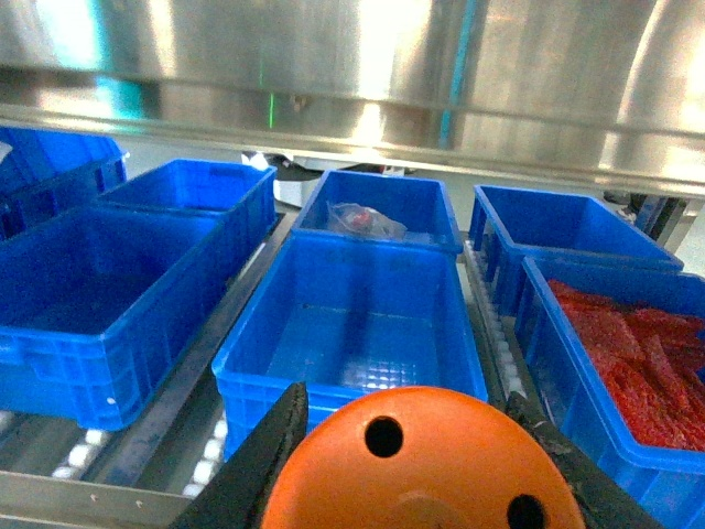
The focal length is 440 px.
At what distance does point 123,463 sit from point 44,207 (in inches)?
30.40

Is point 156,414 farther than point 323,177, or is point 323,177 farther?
point 323,177

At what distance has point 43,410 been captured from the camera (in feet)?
2.023

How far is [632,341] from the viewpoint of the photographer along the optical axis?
2.523 feet

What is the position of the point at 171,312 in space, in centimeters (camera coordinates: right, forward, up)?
(-30.6, 72.0, -6.3)

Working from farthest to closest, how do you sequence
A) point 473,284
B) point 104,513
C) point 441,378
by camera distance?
1. point 473,284
2. point 441,378
3. point 104,513

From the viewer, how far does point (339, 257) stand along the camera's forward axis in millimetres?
897

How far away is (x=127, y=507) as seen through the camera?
0.540 meters

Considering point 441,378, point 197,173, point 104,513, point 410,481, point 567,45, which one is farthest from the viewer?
point 197,173

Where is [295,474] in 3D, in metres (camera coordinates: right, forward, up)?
(-0.009, 0.065, -0.030)

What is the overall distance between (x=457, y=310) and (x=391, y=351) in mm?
198

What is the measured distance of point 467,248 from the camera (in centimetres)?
127.1

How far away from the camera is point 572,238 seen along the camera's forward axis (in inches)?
52.19

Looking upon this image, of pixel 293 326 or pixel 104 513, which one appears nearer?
pixel 104 513

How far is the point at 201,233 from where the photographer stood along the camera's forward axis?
94.2 cm

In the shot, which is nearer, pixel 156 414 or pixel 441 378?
pixel 156 414

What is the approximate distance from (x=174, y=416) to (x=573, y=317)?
2.293 feet

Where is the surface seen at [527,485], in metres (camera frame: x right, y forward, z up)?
(0.024, 0.062, -0.030)

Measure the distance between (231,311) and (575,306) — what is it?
0.672m

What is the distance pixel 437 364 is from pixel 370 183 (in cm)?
66.1

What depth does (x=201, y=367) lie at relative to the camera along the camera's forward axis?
733mm

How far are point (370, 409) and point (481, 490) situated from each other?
1.9cm

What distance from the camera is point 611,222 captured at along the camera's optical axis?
1.135m
